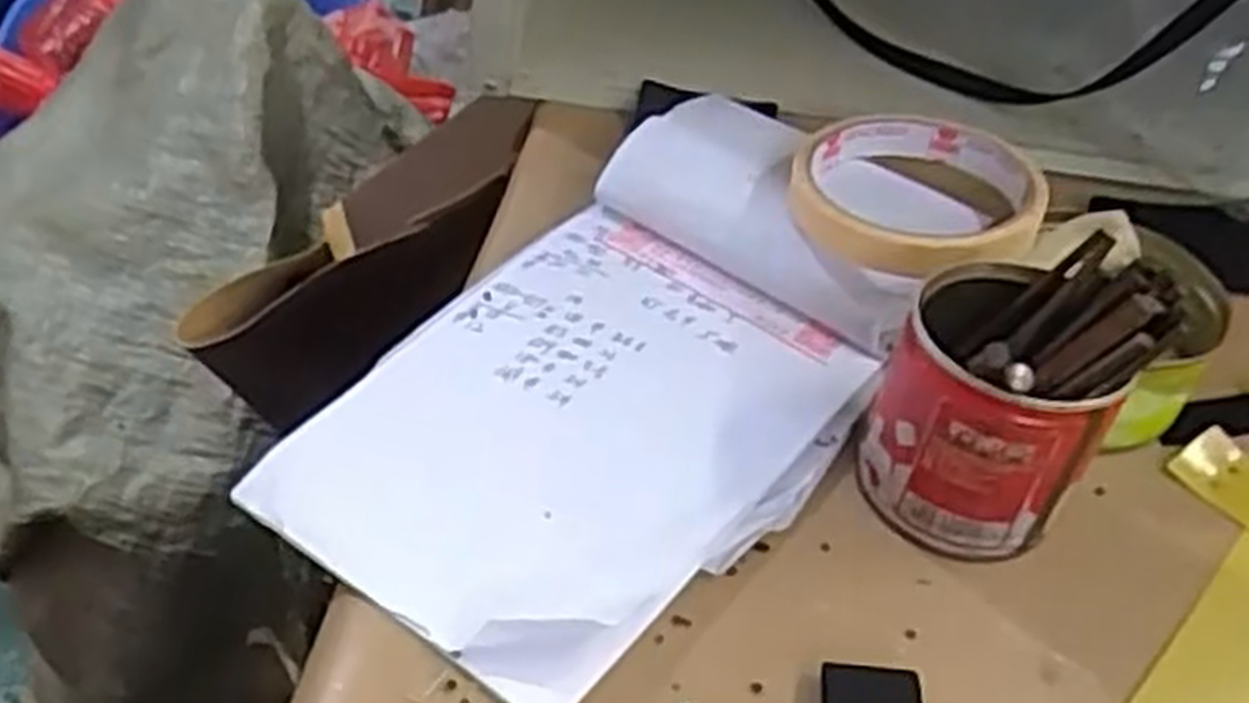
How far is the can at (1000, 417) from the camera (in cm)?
37.0
